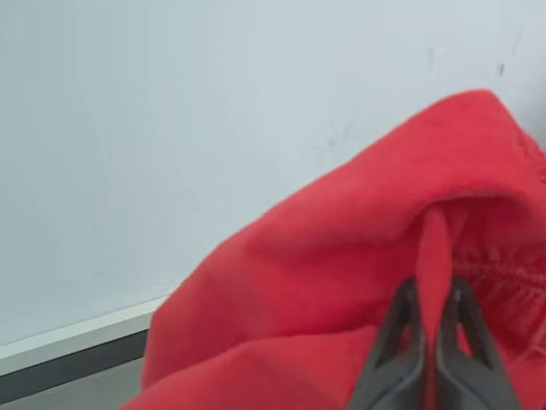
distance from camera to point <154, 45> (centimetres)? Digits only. 41.0
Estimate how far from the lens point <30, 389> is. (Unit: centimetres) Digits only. 52.9
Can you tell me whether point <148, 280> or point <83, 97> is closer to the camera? point <83, 97>
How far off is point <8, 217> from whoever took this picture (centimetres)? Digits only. 45.3
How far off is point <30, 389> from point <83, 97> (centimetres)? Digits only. 28.9
